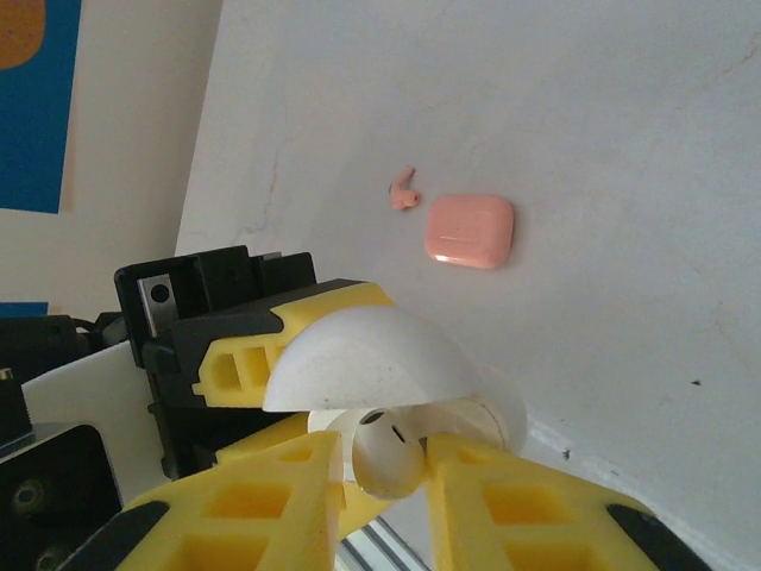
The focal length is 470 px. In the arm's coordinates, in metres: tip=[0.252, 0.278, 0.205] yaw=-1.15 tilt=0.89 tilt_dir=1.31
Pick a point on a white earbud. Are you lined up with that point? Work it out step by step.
White earbud: pixel (387, 455)
Going straight down, the gripper lands at: (384, 452)
Gap right in the picture: about 0.005 m
Gap up in the picture: about 0.002 m
Picture right, in the arm's axes = (cos(yaw), sin(yaw)) = (cos(-1.15), sin(-1.15)) = (0.408, -0.913)
Picture up, in the arm's axes = (-sin(yaw), cos(yaw)) = (0.913, 0.408)
Move = gap right * picture right + gap up * picture up = 0.005 * (0.408, -0.913) + 0.002 * (0.913, 0.408) = (0.004, -0.004) m
New position = tip + move = (0.252, 0.278) + (0.004, -0.004) = (0.256, 0.274) m
Length of the move = sqrt(0.004^2 + (-0.004)^2) = 0.006 m
Lined up (within 0.02 m)? 0.006 < 0.02, so yes
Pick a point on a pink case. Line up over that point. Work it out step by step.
Pink case: pixel (470, 230)
Going straight down, the gripper lands at: (384, 452)
Gap right in the picture: about -0.093 m, ignoring height (the point only appears right of the landing spot because of the viewpoint)
Gap up in the picture: about 0.077 m
Picture right, in the arm's axes = (cos(yaw), sin(yaw)) = (cos(-1.15), sin(-1.15)) = (0.408, -0.913)
Picture up, in the arm's axes = (-sin(yaw), cos(yaw)) = (0.913, 0.408)
Move = gap right * picture right + gap up * picture up = -0.093 * (0.408, -0.913) + 0.077 * (0.913, 0.408) = (0.032, 0.116) m
New position = tip + move = (0.252, 0.278) + (0.032, 0.116) = (0.284, 0.394) m
Length of the move = sqrt(0.032^2 + 0.116^2) = 0.120 m
Lined up before the move (within 0.02 m)? 0.120 >= 0.02, so no
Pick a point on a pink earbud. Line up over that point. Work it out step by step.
Pink earbud: pixel (406, 190)
Going straight down, the gripper lands at: (384, 452)
Gap right in the picture: about -0.153 m, ignoring height (the point only appears right of the landing spot because of the viewpoint)
Gap up in the picture: about 0.113 m
Picture right, in the arm's axes = (cos(yaw), sin(yaw)) = (cos(-1.15), sin(-1.15)) = (0.408, -0.913)
Picture up, in the arm's axes = (-sin(yaw), cos(yaw)) = (0.913, 0.408)
Move = gap right * picture right + gap up * picture up = -0.153 * (0.408, -0.913) + 0.113 * (0.913, 0.408) = (0.041, 0.186) m
New position = tip + move = (0.252, 0.278) + (0.041, 0.186) = (0.293, 0.464) m
Length of the move = sqrt(0.041^2 + 0.186^2) = 0.190 m
Lined up before the move (within 0.02 m)? 0.190 >= 0.02, so no
